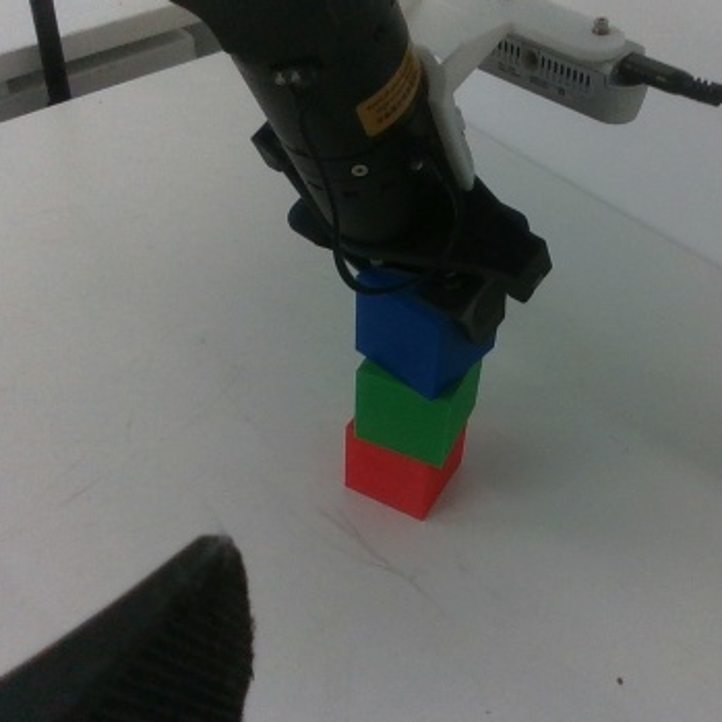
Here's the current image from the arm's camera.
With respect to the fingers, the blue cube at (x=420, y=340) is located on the left.
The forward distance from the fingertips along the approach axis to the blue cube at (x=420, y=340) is 30 cm.
